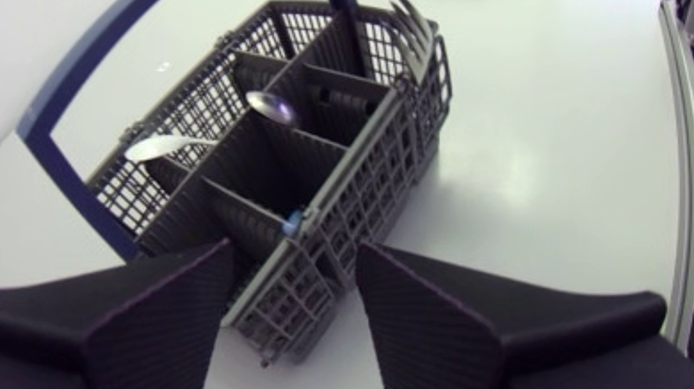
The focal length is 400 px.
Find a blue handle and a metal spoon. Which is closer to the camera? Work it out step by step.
Blue handle: at (123, 13), depth: about 14.8 cm
Metal spoon: at (269, 105), depth: about 23.9 cm
Comparison: 14.8 < 23.9
Closer: blue handle
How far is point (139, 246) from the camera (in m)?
0.20
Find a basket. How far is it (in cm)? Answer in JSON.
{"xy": [298, 190], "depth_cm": 29.1}
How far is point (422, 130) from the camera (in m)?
0.27
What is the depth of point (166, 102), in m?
0.27
